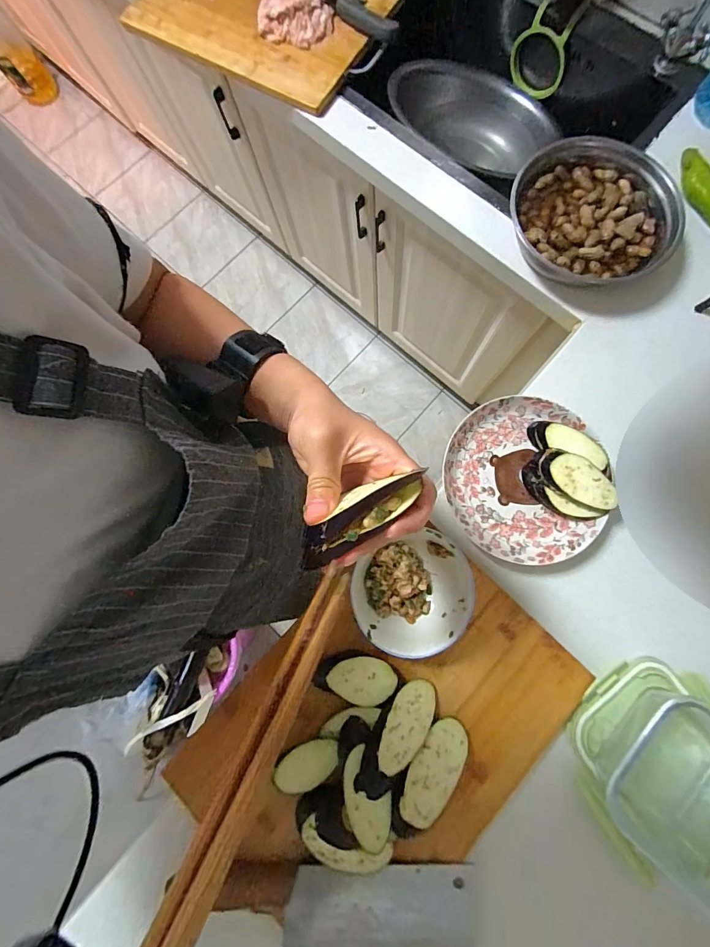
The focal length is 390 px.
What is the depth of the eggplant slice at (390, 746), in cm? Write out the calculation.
Edge pixels: (430, 683), (358, 791)
Actual size ≈ 13.5 cm
Apparent size = √((430 - 358)² + (791 - 683)²) = 130 px
Depth = focal length · actual size / apparent size = 390 · 13.5 / 130 = 40.5 cm
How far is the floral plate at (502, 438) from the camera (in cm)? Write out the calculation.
Edge pixels: (523, 396), (523, 567)
Actual size ≈ 21.3 cm
Apparent size = 567 - 396 = 171 px
Depth = focal length · actual size / apparent size = 390 · 21.3 / 171 = 48.6 cm
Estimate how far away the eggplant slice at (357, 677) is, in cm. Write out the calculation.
Edge pixels: (317, 674), (398, 686)
Actual size ≈ 9.2 cm
Apparent size = √((398 - 317)² + (686 - 674)²) = 82 px
Depth = focal length · actual size / apparent size = 390 · 9.2 / 82 = 43.8 cm
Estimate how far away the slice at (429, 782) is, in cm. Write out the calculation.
Edge pixels: (462, 725), (406, 827)
Actual size ≈ 11.8 cm
Apparent size = √((462 - 406)² + (827 - 725)²) = 116 px
Depth = focal length · actual size / apparent size = 390 · 11.8 / 116 = 39.7 cm
